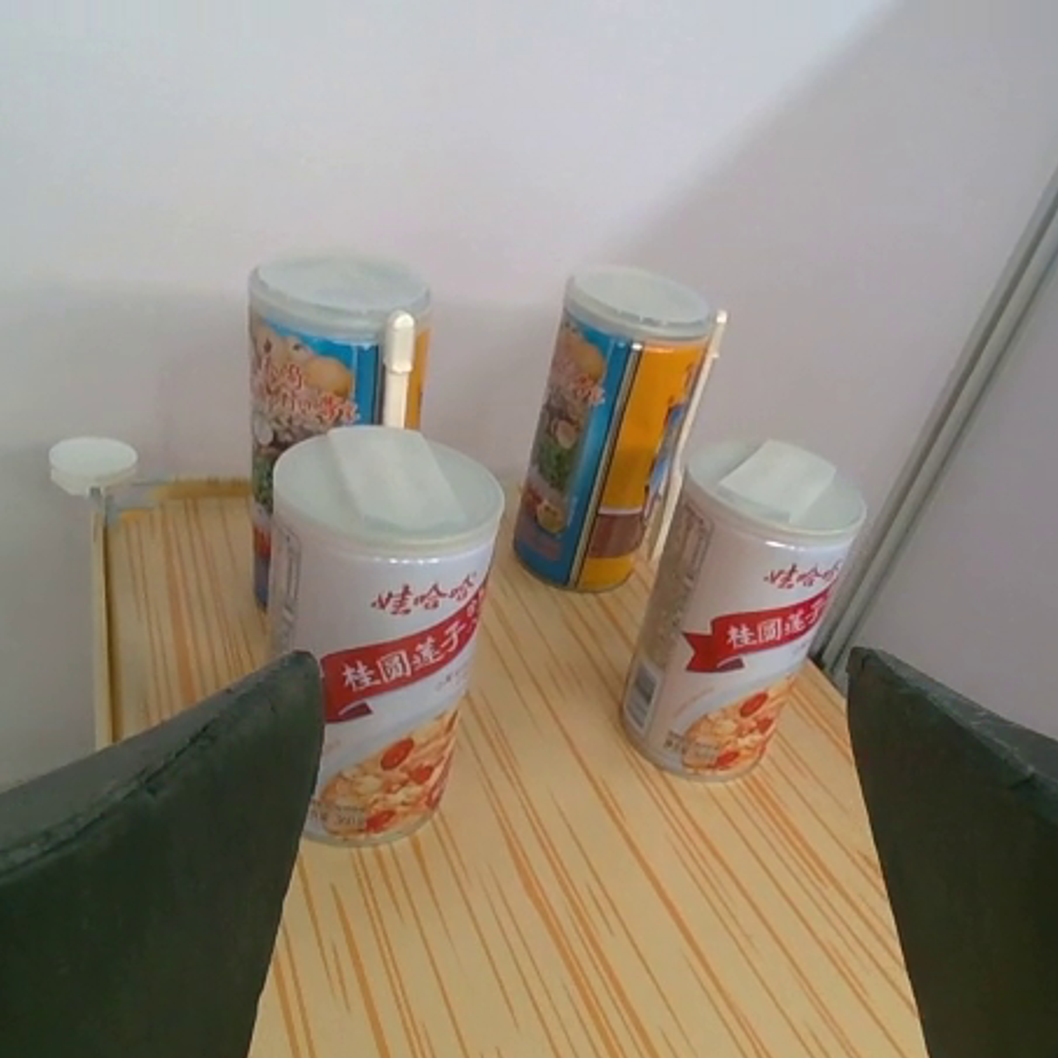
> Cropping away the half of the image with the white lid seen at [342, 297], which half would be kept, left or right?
right
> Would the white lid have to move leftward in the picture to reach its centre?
no
